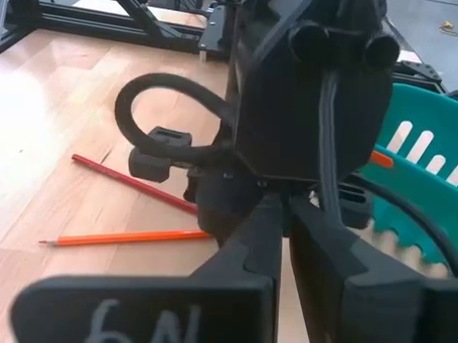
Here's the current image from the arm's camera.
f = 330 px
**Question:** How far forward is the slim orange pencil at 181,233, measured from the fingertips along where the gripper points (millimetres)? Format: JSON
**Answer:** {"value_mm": 164}

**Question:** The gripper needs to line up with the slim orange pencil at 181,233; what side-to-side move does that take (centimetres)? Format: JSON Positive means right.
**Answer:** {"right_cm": -7.2}

